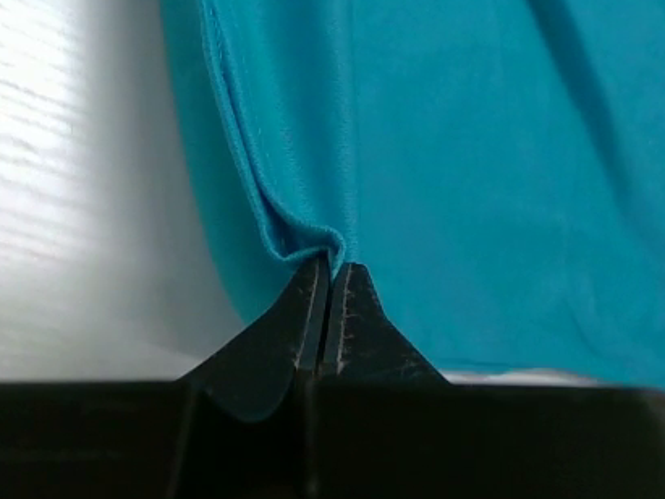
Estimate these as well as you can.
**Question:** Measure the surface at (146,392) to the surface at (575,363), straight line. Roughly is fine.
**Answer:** 321 millimetres

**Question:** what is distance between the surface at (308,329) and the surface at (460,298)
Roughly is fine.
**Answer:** 179 millimetres

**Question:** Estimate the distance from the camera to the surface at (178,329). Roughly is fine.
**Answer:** 196 millimetres

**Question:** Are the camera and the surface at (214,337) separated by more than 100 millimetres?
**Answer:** Yes

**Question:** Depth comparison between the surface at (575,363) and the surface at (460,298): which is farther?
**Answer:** The surface at (575,363)

